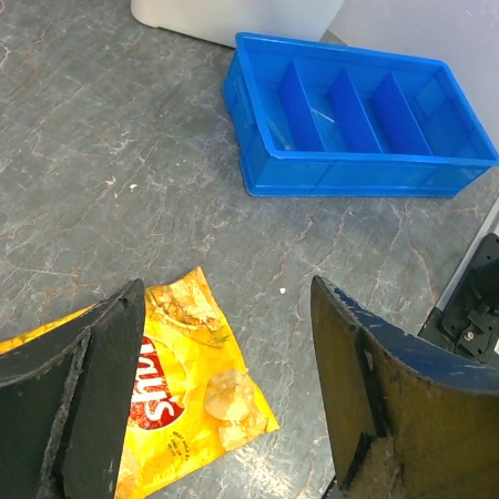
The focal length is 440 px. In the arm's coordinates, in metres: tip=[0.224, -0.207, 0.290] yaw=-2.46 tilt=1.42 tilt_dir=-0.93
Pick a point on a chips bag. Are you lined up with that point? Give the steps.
Chips bag: at (197, 407)
Spot straight below the gripper: (149, 415)
Gap right in the picture ≈ 0.041 m
Gap up in the picture ≈ 0.008 m
Picture right, in the arm's axes = (cos(yaw), sin(yaw)) = (cos(-2.46), sin(-2.46)) = (-0.777, -0.630)
Picture up, in the arm's axes = (-sin(yaw), cos(yaw)) = (0.630, -0.777)
Move = gap right × picture right + gap up × picture up = 0.041 × (-0.777, -0.630) + 0.008 × (0.630, -0.777) = (-0.027, -0.032) m
Target = tip + move = (0.224, -0.207) + (-0.027, -0.032) = (0.197, -0.239) m
Distance to move = √((-0.027)² + (-0.032)²) = 0.042 m
Lined up (within 0.02 m)? 0.042 ≥ 0.02, so no
